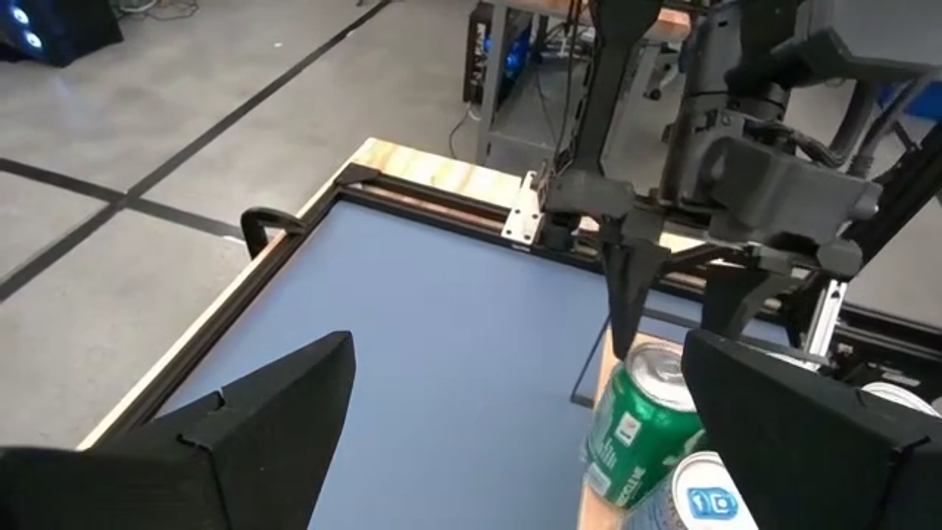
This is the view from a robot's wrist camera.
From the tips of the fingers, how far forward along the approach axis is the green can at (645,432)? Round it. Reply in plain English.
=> Only counting the approach direction, the green can at (645,432) is forward of the fingertip plane by 14 centimetres.
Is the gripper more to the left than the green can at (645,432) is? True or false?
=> true
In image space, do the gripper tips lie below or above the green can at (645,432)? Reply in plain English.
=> The gripper tips appear above the green can at (645,432) in the picture.
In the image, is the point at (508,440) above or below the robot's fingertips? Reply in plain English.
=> The point at (508,440) appears below the robot's fingertips in the image.
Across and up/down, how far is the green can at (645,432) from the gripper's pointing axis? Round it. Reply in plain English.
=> To line the gripper up with the green can at (645,432) in its own frame, it should move 9 centimetres right and 14 centimetres down.
